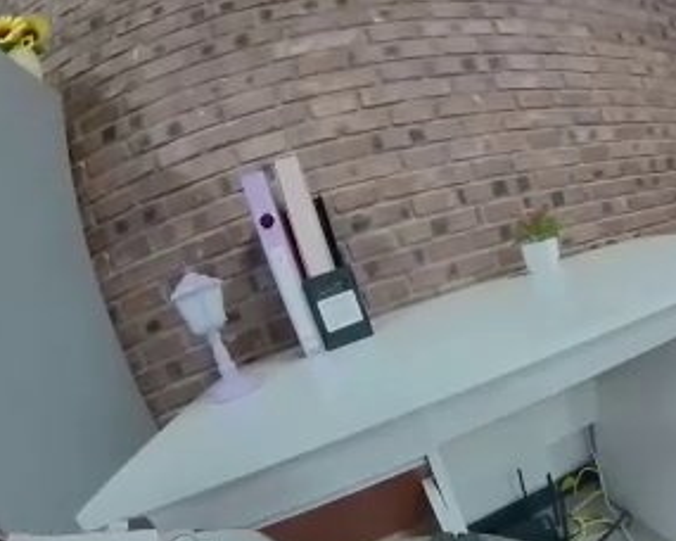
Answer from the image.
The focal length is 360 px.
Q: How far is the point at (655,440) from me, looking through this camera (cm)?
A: 52.2 cm
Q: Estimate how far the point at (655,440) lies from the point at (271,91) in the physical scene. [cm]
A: 122.8 cm
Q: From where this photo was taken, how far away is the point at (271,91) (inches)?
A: 35.6 in
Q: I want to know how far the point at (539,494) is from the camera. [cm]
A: 79.5 cm
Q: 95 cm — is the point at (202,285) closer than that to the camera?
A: Yes
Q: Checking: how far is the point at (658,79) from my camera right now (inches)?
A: 37.2 in
